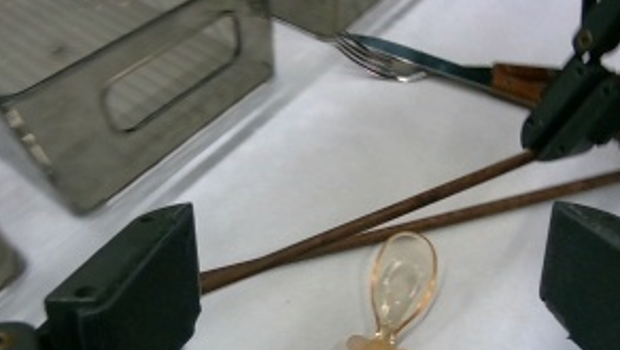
Operator: How far is the fork seen at (398,71) from me, looking through this camera in mm?
Robot: 305 mm.
Operator: If you stretched a string from the fork seen at (398,71) straight to the spoon seen at (393,308), how long would it be in mm?
Robot: 167 mm.
Operator: How far are the chopsticks seen at (421,200) and the point at (478,306) from each other in mm?
Robot: 56 mm.
Operator: Distance of the spoon seen at (393,308) from the lens in mm?
Robot: 199 mm.
Operator: what is distance between the point at (555,151) and the point at (325,166)
[mm]
Robot: 115 mm.
Operator: How far is the point at (185,181) from the point at (534,274) in mm?
Robot: 180 mm.
Operator: does the point at (325,166) sit closer to the lens than the point at (478,306) does
Robot: No.
Operator: What's the length of the vector from the point at (389,236) to the point at (325,66) in mm?
Robot: 139 mm.
